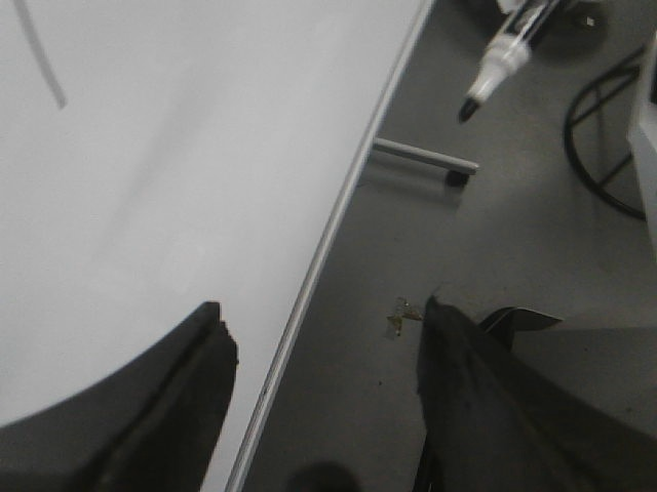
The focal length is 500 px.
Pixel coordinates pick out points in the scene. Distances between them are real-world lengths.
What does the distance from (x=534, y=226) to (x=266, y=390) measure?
990 millimetres

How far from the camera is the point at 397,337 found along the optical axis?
1140mm

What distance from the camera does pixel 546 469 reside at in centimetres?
6.6

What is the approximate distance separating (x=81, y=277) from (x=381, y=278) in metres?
0.930

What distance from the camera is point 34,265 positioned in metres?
0.300

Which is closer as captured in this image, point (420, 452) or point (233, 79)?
point (233, 79)

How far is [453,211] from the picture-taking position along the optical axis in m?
1.270

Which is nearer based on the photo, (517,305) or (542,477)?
(542,477)

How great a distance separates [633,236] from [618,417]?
0.779m

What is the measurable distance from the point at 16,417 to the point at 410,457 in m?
0.895

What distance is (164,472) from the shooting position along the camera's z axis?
7.8cm

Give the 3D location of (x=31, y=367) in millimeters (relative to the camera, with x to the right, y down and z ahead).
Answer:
(-176, 85, 299)

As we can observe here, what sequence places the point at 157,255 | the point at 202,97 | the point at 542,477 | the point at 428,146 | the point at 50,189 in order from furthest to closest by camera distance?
the point at 428,146 > the point at 202,97 > the point at 157,255 > the point at 50,189 > the point at 542,477

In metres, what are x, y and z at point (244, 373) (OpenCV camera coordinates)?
(-0.071, 0.126, 0.422)

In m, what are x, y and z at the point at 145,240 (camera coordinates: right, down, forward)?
(-0.128, 0.012, 0.352)

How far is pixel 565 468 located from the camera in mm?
63

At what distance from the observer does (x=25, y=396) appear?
296 mm

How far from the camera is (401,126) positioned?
1.374 metres

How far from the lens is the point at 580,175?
1283 millimetres

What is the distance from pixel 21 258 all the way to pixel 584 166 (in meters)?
1.311

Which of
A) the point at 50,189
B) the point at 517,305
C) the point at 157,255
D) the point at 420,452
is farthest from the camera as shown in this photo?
the point at 517,305

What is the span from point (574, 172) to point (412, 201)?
0.422 meters

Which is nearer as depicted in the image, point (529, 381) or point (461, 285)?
point (529, 381)
